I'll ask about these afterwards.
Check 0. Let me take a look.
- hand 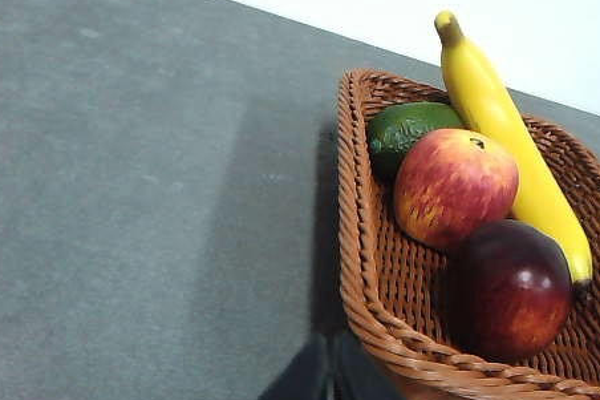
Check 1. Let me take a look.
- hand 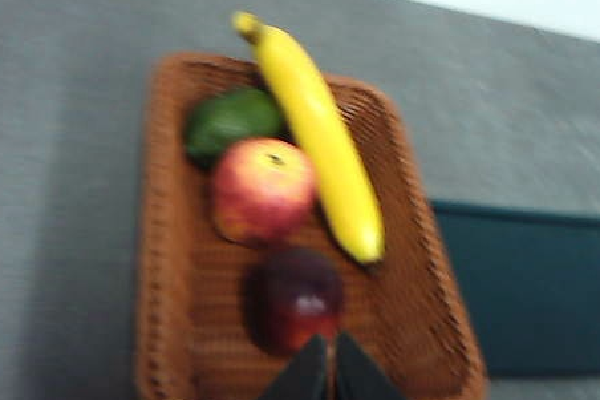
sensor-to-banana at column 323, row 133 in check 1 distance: 44 centimetres
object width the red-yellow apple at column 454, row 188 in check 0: 7 centimetres
